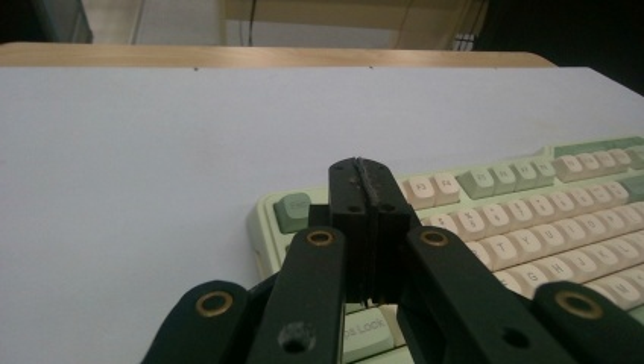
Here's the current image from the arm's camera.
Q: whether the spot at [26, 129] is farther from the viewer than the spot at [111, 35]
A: nope
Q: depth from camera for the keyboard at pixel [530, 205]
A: 8.0 inches
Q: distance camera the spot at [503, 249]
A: 6.9 inches
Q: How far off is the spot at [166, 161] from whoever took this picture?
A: 9.0 inches
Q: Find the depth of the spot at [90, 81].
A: 11.2 inches
